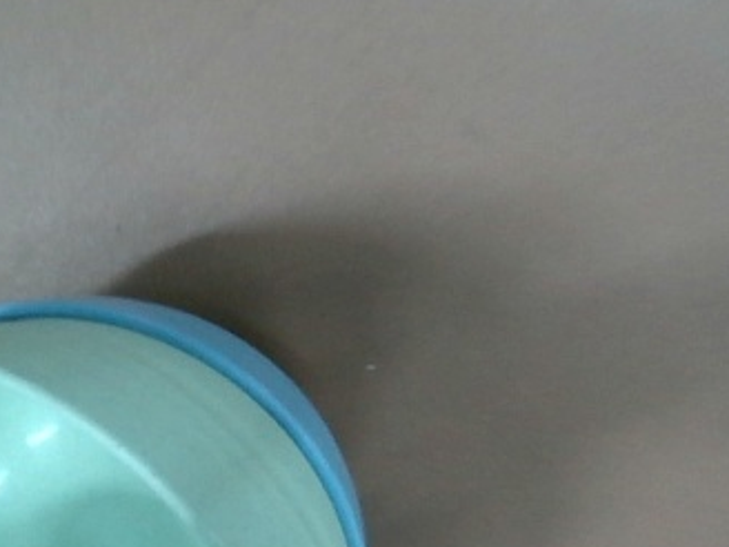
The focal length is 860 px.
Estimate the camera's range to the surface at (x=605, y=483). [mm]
It's 224 mm away.
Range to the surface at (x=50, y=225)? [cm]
Its depth is about 23 cm.
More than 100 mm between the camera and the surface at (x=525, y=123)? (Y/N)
Y
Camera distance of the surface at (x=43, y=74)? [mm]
224 mm from the camera.
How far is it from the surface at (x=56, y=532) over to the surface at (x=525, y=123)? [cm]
Estimated: 16 cm.
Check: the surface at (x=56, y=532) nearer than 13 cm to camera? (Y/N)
N
